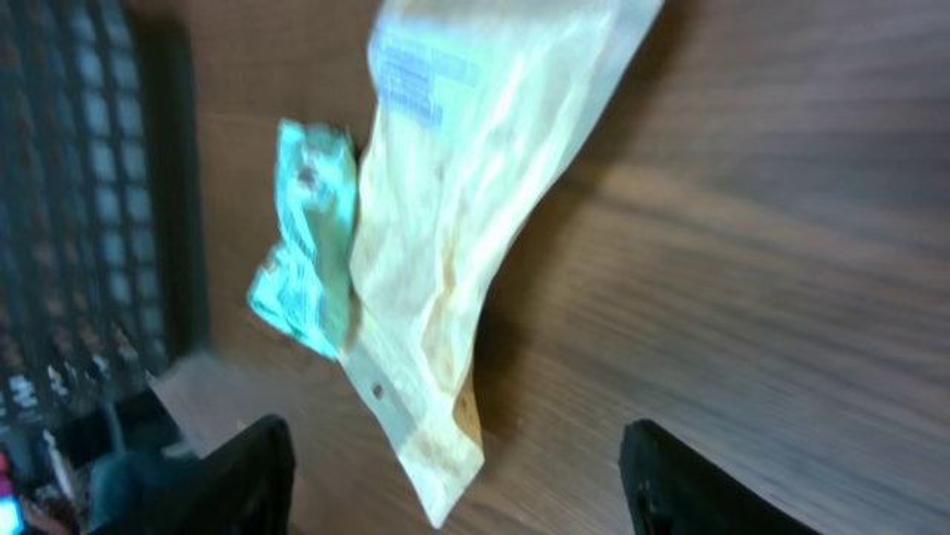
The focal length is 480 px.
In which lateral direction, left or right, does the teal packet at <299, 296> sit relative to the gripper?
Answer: The answer is left.
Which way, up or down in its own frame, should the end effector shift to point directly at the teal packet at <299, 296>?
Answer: You'd move down.
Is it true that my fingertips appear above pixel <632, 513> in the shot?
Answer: Yes.
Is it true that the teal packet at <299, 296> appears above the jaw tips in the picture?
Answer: Yes.
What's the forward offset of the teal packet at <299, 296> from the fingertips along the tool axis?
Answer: About 16.4 centimetres, forward only.
